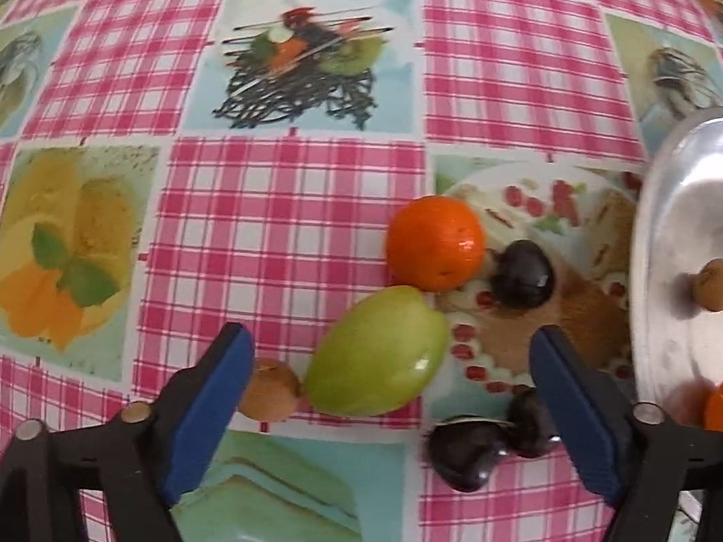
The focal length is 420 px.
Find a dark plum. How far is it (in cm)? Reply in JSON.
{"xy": [523, 272], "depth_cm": 15.2}
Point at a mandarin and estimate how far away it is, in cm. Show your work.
Location: (435, 242)
Opposite edges: (384, 244), (486, 244)
Size in pixels = 486 - 384 = 102 px
Physical size: about 3.7 cm
Distance from the camera = focal length * physical size / size in pixels = 420 * 3.7 / 102 = 15.2 cm
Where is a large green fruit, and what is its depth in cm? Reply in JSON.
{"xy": [378, 353], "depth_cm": 12.5}
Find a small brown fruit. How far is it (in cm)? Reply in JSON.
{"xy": [269, 390], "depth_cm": 12.9}
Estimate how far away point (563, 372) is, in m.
0.088
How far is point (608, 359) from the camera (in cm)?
15.9
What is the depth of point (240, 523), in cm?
12.6
